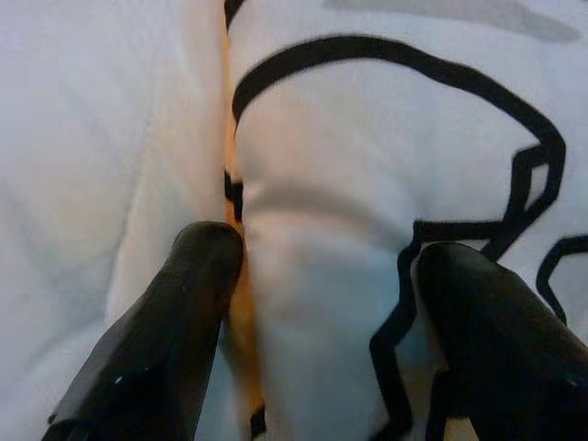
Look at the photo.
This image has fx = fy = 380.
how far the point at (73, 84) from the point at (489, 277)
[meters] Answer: ~0.109 meters.
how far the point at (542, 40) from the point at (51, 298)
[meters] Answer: ~0.137 meters.
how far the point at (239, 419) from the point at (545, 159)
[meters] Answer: ~0.101 meters.
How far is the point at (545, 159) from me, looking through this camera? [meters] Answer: ~0.096 meters.
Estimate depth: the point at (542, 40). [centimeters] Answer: ~9.5 centimeters.
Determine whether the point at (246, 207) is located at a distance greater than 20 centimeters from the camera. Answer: No.
